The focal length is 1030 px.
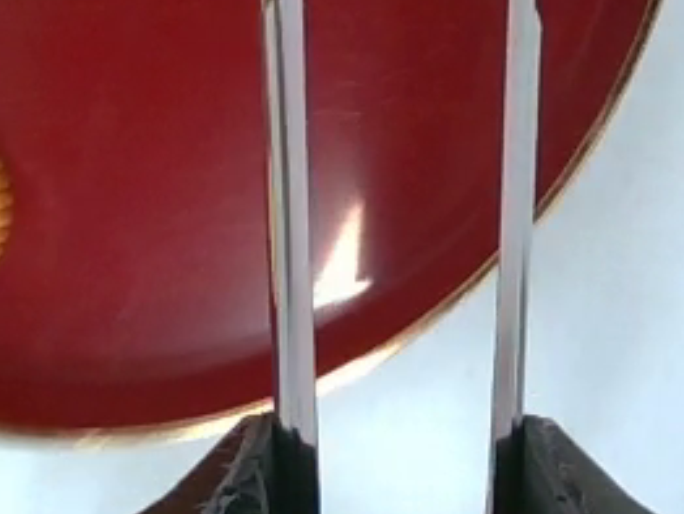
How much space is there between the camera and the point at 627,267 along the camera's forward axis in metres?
0.262

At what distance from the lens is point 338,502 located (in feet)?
0.925

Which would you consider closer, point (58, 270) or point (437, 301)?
point (437, 301)

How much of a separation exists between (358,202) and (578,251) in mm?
58

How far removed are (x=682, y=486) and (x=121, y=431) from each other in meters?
0.149

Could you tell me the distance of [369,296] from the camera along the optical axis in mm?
264

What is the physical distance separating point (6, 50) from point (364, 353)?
0.121 meters

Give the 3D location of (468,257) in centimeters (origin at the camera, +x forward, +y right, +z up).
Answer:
(24.8, 3.1, 0.0)

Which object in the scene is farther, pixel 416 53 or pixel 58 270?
pixel 58 270

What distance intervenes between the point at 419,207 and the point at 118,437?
95mm

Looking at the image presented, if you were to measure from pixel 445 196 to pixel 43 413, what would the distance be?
0.118m

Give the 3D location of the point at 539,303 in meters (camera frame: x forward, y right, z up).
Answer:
(0.266, 0.052, -0.012)

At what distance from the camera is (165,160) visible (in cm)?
26.9

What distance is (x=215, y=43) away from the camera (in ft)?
0.863

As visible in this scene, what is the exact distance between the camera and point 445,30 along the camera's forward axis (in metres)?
0.254

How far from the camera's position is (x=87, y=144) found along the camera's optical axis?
0.888 ft

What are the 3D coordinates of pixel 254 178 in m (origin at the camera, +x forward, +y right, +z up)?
(0.266, -0.022, 0.020)

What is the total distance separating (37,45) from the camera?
26.9cm

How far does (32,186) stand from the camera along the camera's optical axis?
0.274 meters

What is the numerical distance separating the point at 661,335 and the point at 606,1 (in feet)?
0.283

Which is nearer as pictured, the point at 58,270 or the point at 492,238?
the point at 492,238
